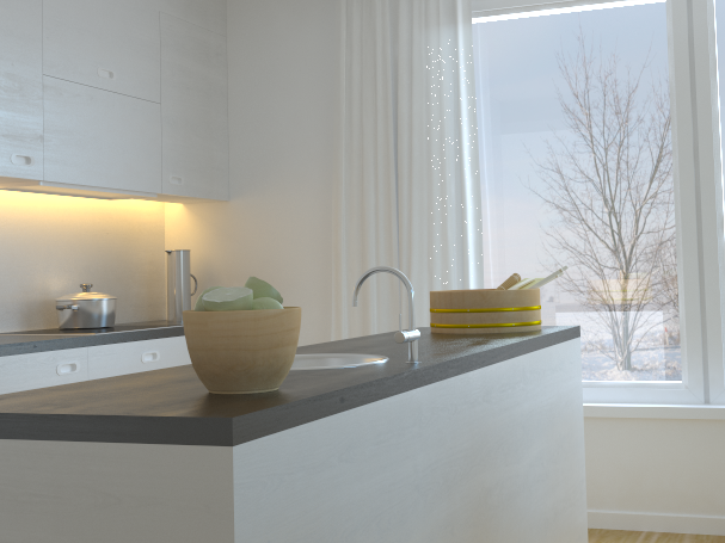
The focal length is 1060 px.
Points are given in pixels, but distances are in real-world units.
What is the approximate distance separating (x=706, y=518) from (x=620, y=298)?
1009 millimetres

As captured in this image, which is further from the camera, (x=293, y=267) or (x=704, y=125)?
(x=293, y=267)

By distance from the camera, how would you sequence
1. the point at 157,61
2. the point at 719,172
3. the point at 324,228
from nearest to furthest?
the point at 719,172
the point at 157,61
the point at 324,228

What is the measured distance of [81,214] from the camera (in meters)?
4.98

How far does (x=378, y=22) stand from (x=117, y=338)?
1.96 metres

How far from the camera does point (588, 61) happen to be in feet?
15.7

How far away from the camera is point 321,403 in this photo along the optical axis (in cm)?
177

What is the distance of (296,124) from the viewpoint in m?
5.29

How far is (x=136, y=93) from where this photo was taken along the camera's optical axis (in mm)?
4725

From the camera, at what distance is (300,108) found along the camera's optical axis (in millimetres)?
5283

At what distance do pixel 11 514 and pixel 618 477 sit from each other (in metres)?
3.49

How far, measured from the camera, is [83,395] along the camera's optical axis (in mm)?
1875

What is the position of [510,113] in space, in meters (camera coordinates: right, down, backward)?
(0.70, -0.75, -4.95)

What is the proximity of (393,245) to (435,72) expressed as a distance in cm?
84

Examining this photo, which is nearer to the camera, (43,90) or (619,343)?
(43,90)

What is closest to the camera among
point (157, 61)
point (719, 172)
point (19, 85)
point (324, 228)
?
point (19, 85)

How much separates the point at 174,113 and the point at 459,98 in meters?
1.34

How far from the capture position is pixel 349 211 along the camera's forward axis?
512cm

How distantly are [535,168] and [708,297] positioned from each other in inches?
38.7

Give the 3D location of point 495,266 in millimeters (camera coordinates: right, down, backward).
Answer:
(628, -23, -4984)

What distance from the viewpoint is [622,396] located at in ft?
15.5

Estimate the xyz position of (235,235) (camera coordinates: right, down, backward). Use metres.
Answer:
(-0.64, -0.18, -5.43)
